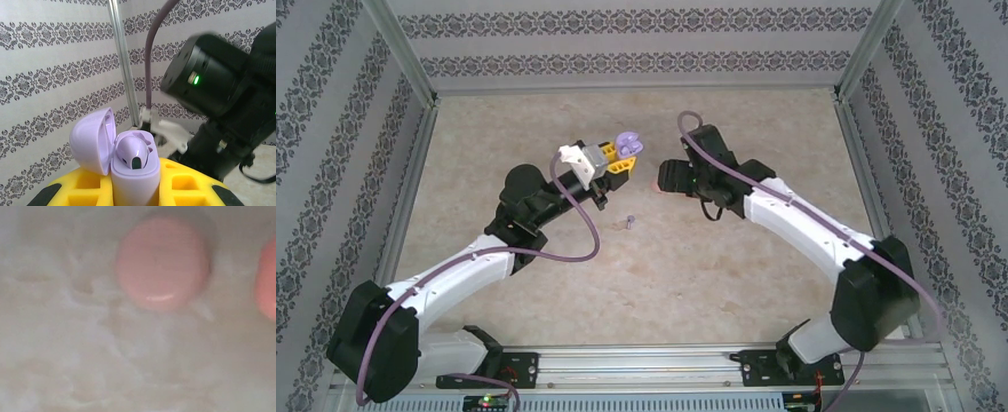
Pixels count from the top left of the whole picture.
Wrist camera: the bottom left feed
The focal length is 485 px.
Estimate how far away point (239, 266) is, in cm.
25.2
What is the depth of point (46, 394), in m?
0.27
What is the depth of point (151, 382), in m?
0.26
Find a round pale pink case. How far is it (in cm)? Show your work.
Pixel: (161, 261)
Edges: (130, 296), (198, 228)
Size in the image = √((198 - 130)² + (296 - 228)²) = 96 px
True size ≈ 5.0 cm
Depth = focal length × true size / size in the image = 485 × 5.0 / 96 = 25.3 cm
